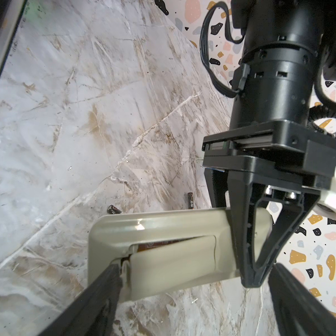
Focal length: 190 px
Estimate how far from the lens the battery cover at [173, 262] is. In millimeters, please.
112 mm
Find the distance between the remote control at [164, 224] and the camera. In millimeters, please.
112 mm
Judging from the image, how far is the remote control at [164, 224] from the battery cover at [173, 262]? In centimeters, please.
2.2 cm
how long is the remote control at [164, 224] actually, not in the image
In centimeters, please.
8.9 cm
